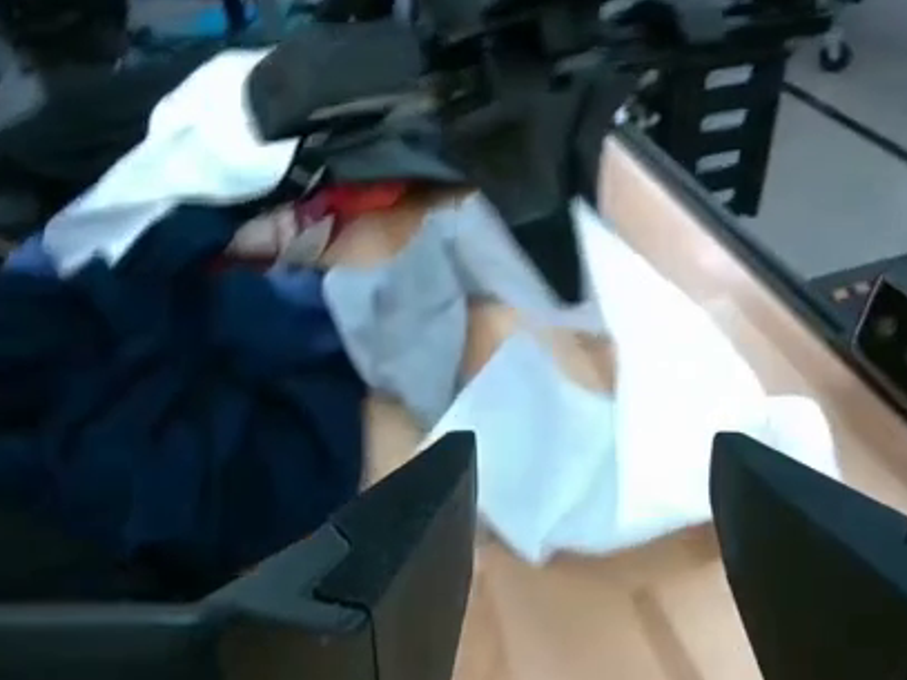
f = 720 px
To point right at the white cloth @ x=201, y=159, I need to shift 17.2 cm to the left and 1.9 cm up.
Straight-line range from the fingertips to the navy garment @ x=152, y=393: 21.3 cm.
The along-axis distance from the fingertips to the white cloth @ x=201, y=159 works out to 26.0 cm.
